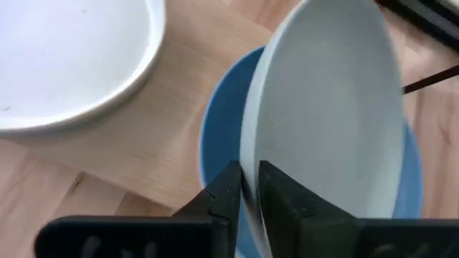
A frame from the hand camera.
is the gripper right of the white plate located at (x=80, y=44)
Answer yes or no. Yes.
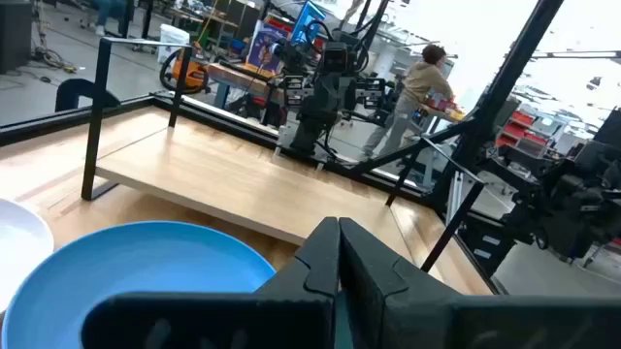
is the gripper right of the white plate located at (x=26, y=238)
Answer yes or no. Yes.
